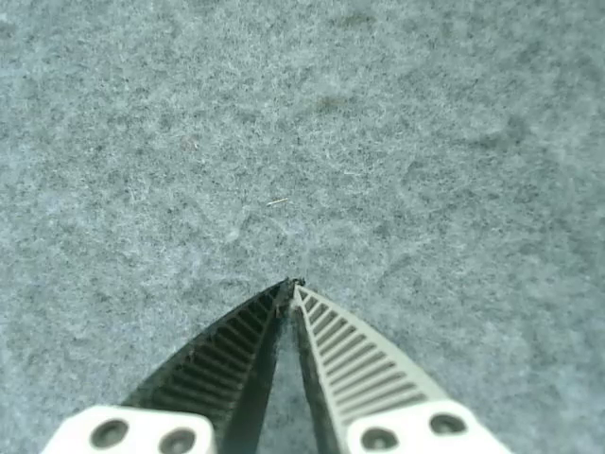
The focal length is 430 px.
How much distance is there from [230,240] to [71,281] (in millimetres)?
60

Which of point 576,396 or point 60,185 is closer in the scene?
point 576,396

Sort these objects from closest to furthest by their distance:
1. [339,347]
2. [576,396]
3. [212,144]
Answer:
[339,347]
[576,396]
[212,144]

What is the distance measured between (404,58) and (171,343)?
0.401 feet

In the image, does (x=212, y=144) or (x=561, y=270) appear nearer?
(x=561, y=270)

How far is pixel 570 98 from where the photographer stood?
0.131 metres

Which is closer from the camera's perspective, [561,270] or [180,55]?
[561,270]

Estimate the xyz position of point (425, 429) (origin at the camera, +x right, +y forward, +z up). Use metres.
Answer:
(0.021, 0.072, -0.034)

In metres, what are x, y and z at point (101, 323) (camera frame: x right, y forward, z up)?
(-0.069, 0.148, -0.034)

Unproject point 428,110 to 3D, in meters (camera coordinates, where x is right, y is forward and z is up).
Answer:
(0.041, 0.138, 0.037)

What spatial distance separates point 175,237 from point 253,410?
7.2cm

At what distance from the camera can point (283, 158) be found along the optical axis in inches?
5.66

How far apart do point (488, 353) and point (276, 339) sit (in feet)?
0.209

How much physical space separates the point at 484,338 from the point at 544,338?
0.017m

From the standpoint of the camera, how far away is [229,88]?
150 millimetres

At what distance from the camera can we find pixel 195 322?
0.143 meters

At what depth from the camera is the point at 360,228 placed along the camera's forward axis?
13.7 cm

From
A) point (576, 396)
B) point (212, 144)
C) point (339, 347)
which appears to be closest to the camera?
point (339, 347)

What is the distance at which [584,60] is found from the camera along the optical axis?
0.131m

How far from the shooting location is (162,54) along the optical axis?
0.156 m

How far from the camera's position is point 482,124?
0.134 metres

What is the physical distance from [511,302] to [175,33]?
146 millimetres

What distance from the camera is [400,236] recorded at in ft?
0.442
